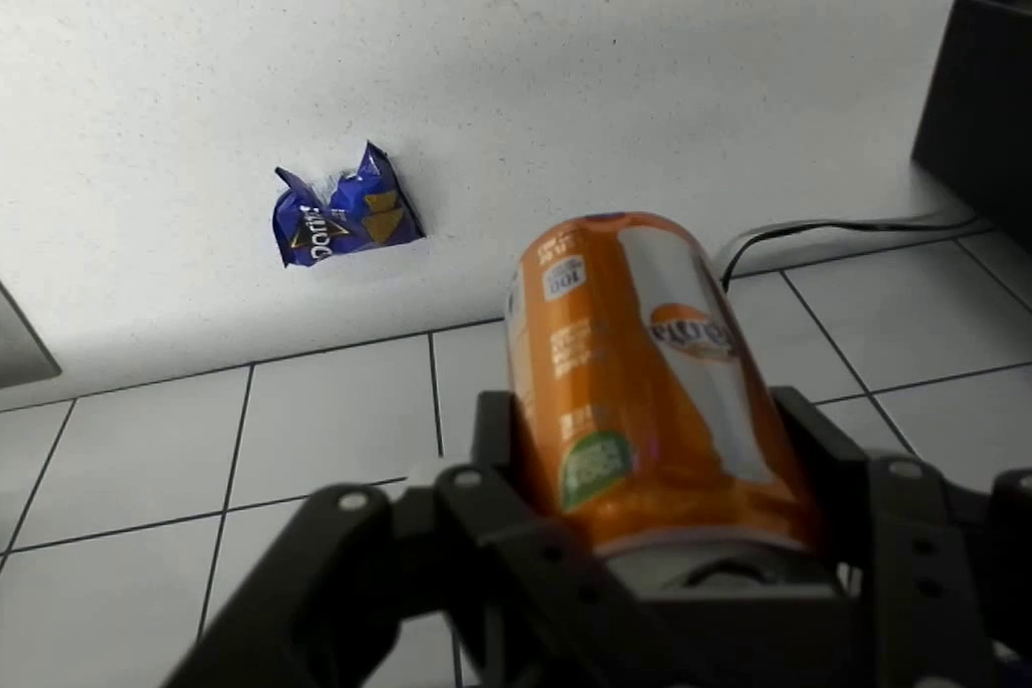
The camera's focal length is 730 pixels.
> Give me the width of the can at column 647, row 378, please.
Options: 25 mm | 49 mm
49 mm
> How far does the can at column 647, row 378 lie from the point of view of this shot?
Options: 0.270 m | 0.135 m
0.135 m
